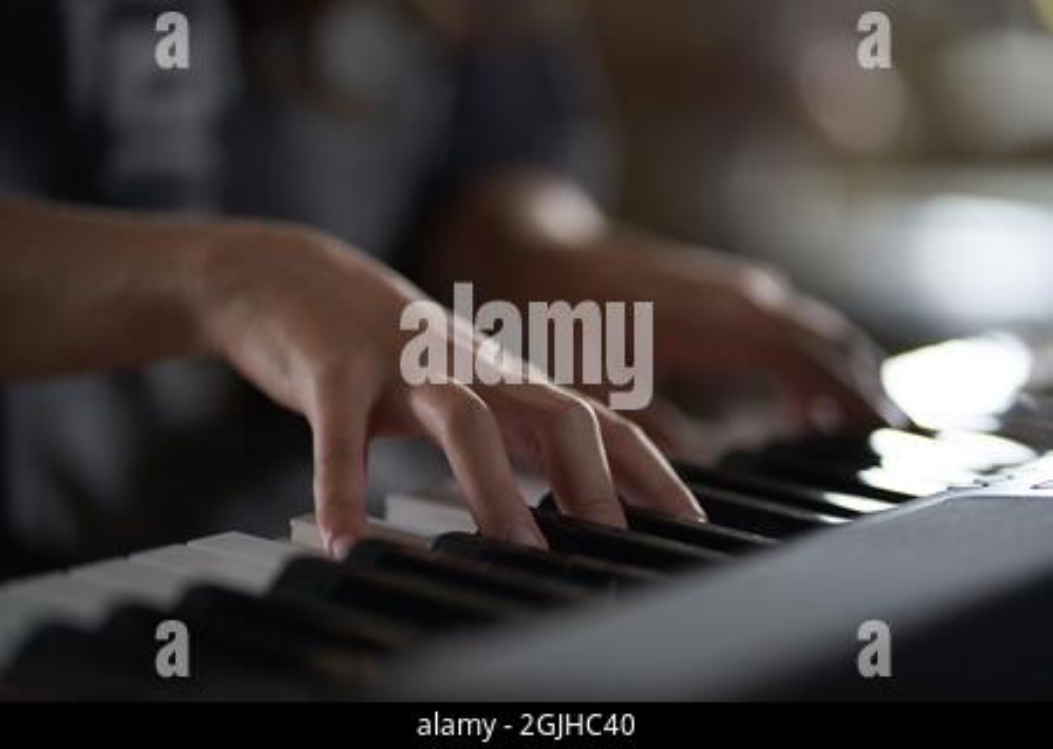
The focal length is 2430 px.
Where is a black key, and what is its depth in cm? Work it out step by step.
Location: (391, 595)
Edges: (281, 574), (520, 614)
Size in the image = √((520 - 281)² + (614 - 574)²) = 242 px
Actual size ≈ 7.1 cm
Depth = focal length × actual size / size in the image = 2430 × 7.1 / 242 = 71.3 cm
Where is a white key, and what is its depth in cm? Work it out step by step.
Location: (209, 567)
Edges: (132, 555), (272, 579)
Size in the image = √((272 - 132)² + (579 - 555)²) = 142 px
Actual size ≈ 4.4 cm
Depth = focal length × actual size / size in the image = 2430 × 4.4 / 142 = 75.3 cm
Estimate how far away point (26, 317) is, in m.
1.057
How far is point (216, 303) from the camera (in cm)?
91.8
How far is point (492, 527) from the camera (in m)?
0.782
